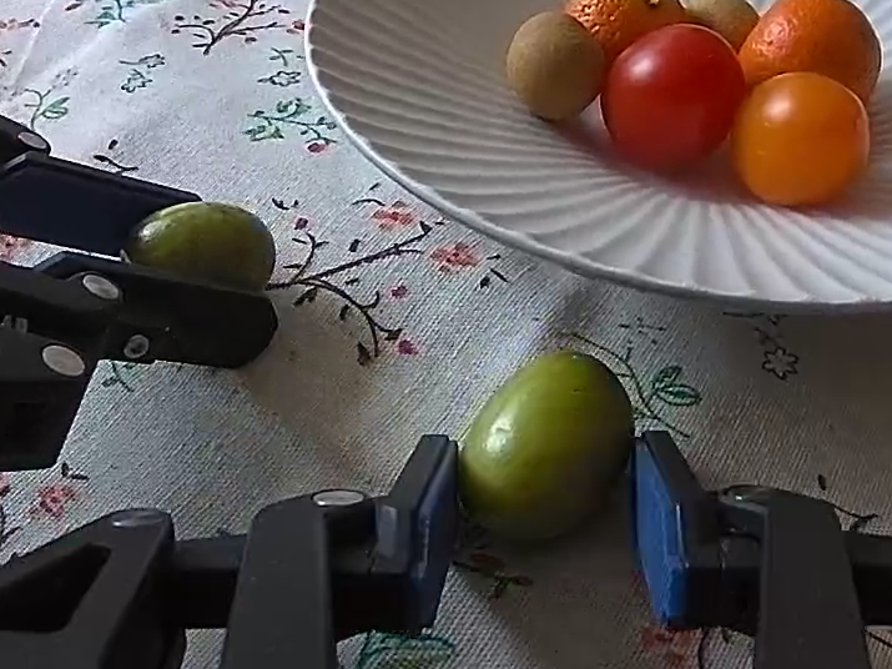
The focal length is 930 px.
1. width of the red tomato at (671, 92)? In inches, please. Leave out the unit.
1.4
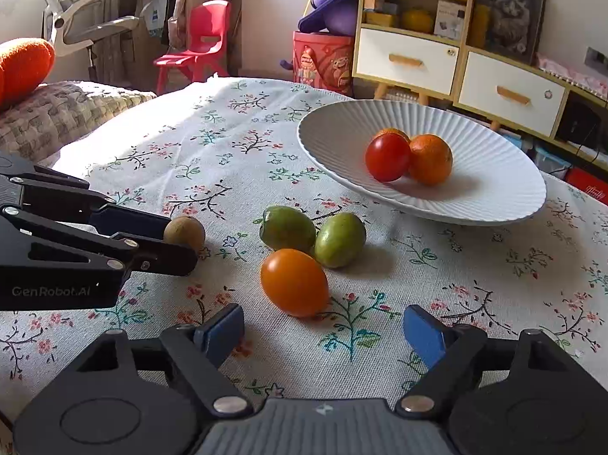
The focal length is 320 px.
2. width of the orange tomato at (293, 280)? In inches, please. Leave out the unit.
1.5
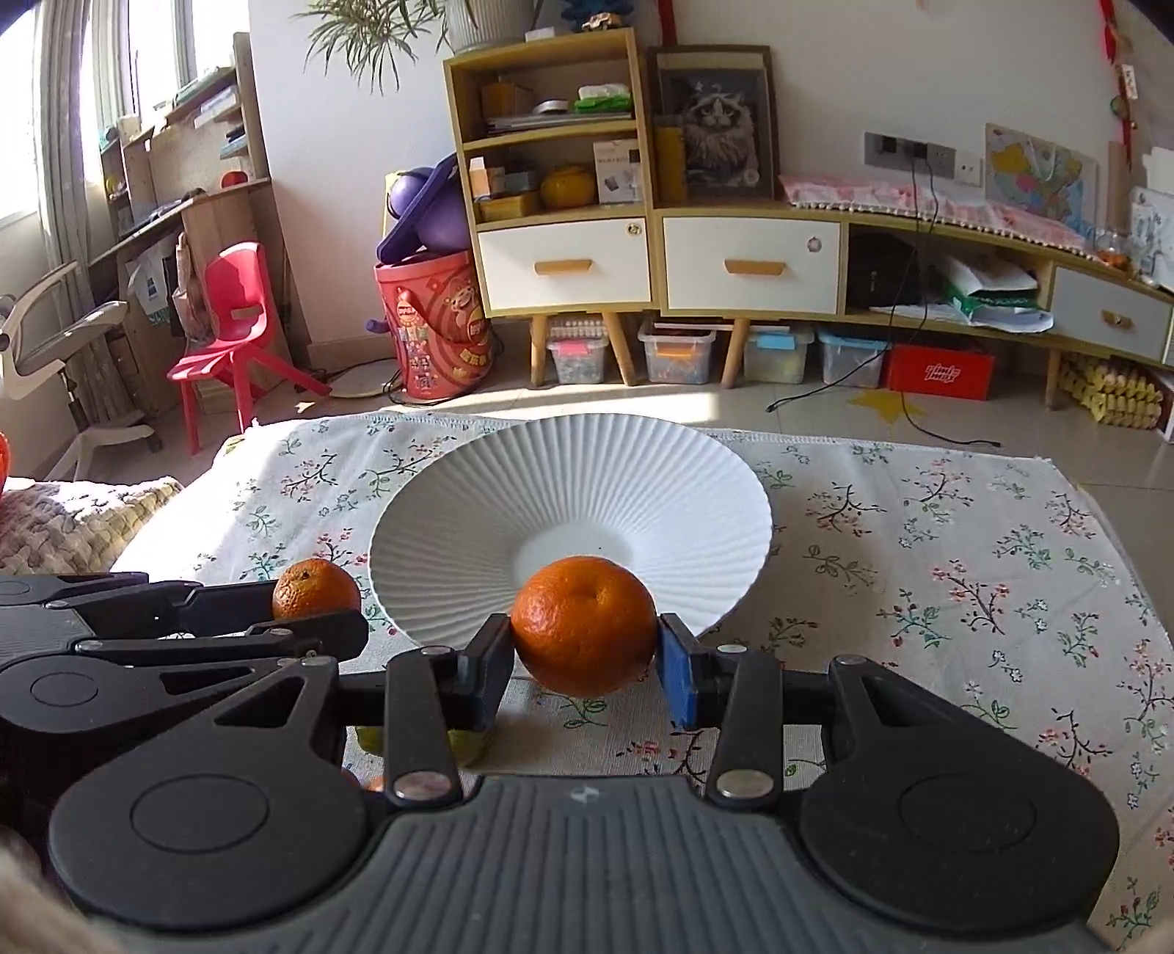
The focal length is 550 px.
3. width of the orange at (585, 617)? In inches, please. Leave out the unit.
1.4
